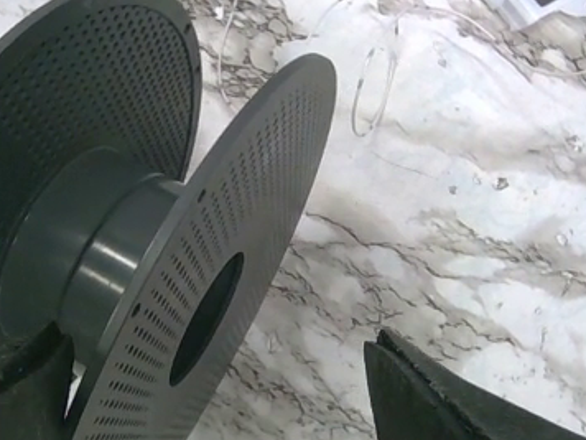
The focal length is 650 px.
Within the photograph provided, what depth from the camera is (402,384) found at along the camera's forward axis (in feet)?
0.379

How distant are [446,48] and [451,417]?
0.313 meters

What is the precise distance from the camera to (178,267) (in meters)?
0.156

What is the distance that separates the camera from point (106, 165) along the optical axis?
0.198 meters

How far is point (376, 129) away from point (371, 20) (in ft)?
0.217

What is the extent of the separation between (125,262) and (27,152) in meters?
0.041

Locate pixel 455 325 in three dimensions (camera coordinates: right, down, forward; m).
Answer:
(0.082, 0.054, 0.331)

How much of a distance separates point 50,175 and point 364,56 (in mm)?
230

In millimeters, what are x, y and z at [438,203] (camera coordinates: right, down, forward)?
(76, -8, 349)

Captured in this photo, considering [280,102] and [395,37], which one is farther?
[395,37]

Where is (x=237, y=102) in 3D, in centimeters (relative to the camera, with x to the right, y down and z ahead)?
(-3.1, -6.5, 36.7)

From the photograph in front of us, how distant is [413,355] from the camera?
124mm

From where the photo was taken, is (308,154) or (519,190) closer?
(308,154)

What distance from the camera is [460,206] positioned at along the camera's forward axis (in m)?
0.348

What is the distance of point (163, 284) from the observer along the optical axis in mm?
150

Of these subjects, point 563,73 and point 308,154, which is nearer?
point 308,154

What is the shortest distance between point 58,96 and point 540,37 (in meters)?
0.289

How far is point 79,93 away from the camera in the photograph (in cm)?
18.3

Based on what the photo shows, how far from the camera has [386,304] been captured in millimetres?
335

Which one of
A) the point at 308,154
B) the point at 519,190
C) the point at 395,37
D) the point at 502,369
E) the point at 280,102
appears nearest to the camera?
the point at 280,102

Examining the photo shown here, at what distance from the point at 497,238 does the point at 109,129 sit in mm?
218

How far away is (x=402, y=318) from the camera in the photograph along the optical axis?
1.092 ft

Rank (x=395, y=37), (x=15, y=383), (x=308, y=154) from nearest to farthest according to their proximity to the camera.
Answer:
(x=15, y=383)
(x=308, y=154)
(x=395, y=37)
